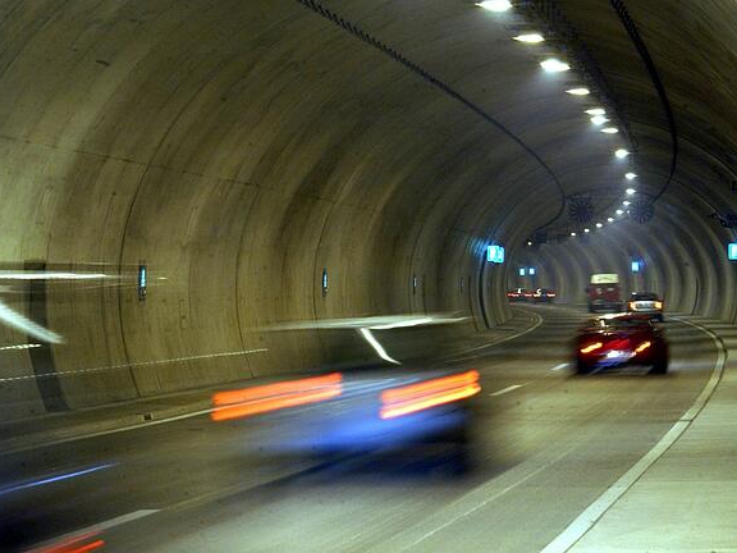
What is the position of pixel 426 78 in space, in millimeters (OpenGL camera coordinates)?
(1147, 3896, -24926)

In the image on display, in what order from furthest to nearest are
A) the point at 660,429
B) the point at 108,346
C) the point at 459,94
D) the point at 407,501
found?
the point at 459,94 > the point at 108,346 > the point at 660,429 > the point at 407,501

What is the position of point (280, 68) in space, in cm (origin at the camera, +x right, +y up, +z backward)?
(-144, 341, -2080)

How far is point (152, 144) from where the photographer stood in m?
20.5

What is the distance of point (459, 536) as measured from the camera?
400 inches

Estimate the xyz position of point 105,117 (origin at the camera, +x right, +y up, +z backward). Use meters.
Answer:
(-3.83, 2.32, -18.47)

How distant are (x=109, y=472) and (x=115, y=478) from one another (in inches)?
16.5

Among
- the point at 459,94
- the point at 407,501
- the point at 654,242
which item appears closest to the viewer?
the point at 407,501

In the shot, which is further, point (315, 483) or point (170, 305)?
point (170, 305)

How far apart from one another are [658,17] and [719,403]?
21.6 ft

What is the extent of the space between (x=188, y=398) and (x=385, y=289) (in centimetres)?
1760

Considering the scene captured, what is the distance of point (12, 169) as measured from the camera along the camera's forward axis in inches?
686

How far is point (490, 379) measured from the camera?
92.5 ft

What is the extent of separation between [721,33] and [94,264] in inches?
437

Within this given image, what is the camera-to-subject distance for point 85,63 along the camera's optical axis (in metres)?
16.7

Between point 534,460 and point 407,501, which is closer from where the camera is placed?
point 407,501

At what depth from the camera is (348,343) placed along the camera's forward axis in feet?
58.6

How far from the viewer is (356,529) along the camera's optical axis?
1054 cm

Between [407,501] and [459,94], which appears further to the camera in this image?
[459,94]

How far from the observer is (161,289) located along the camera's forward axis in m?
23.3

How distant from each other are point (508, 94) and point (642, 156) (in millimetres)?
12790

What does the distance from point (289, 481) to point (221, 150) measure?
10.7 meters

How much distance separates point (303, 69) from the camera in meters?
21.4
